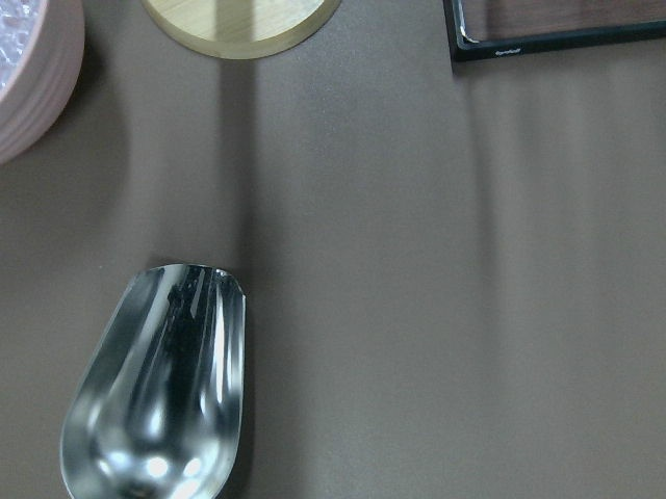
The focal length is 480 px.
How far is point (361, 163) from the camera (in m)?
0.312
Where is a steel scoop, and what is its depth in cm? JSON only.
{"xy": [151, 428], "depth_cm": 27.0}
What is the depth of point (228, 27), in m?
0.315
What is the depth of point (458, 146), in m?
0.311
